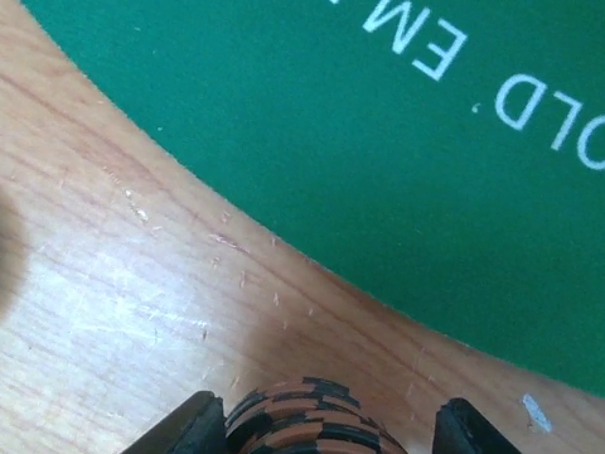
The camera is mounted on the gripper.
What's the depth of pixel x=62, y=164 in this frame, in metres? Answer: ~0.107 metres.
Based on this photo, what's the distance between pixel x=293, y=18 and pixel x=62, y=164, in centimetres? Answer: ~5.7 centimetres.
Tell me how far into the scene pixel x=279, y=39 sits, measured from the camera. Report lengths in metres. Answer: ~0.099 metres.
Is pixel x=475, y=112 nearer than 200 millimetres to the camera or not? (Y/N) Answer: Y.
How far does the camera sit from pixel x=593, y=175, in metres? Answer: ~0.096 metres.
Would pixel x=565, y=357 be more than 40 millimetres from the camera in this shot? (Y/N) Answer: Y.
